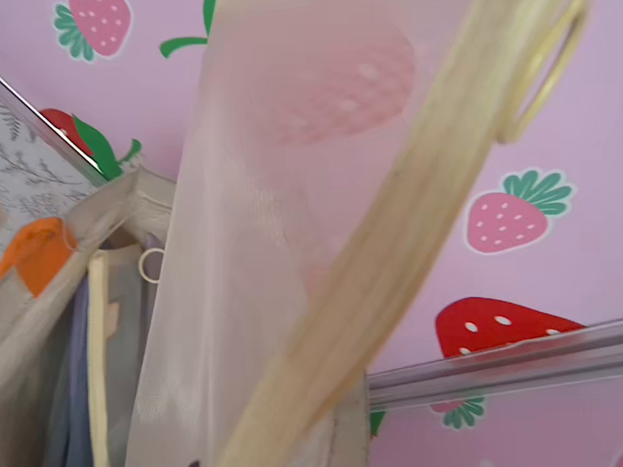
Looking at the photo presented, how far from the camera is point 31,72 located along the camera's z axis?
1.467 ft

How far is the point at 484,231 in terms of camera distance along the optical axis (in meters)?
0.47

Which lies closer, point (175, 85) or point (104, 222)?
point (104, 222)

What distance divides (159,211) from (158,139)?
0.20 m

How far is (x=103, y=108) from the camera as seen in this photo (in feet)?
1.52

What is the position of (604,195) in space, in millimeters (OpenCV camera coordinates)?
(230, -29, 421)

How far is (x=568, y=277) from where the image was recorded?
479mm

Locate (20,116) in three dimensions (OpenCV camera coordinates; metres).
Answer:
(-0.333, -0.127, 0.448)

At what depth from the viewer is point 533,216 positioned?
1.465ft

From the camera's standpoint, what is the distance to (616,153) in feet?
1.30

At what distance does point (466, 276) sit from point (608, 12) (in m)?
0.25

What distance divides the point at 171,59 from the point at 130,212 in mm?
190

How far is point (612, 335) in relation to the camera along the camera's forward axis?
0.49 meters

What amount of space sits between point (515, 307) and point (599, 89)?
22.3 cm

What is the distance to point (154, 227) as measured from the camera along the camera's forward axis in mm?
324

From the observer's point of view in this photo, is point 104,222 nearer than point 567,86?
Yes

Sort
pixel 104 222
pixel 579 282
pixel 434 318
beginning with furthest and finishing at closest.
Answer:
pixel 434 318 > pixel 579 282 > pixel 104 222

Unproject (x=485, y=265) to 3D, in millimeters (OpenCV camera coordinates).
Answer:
(167, 30, 492)

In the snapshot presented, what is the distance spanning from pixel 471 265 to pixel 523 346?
0.12 m

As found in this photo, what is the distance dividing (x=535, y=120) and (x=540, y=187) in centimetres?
6.1

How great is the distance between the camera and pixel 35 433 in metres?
0.27

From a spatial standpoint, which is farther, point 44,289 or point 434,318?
point 434,318

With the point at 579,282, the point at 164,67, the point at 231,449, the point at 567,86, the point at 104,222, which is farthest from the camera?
the point at 579,282
